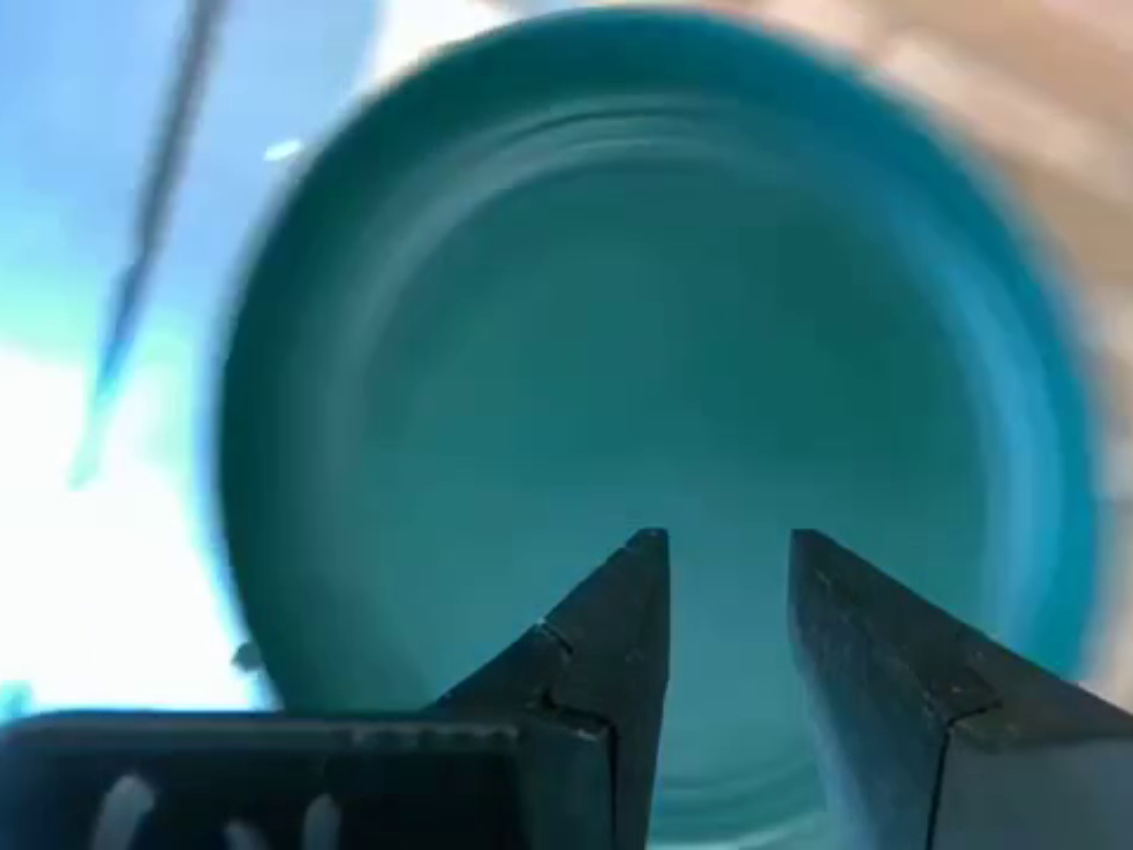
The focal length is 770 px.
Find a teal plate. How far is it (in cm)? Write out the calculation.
Position in the image: (603, 397)
Endpoints: (248, 271), (1093, 573)
Span in pixels = √((1093 - 248)² + (573 - 271)²) = 897 px
True span ≈ 21.5 cm
Depth = focal length × true span / span in pixels = 770 × 21.5 / 897 = 18.5 cm
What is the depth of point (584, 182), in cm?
18.2
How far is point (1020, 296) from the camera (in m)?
0.175
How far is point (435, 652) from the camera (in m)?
0.199
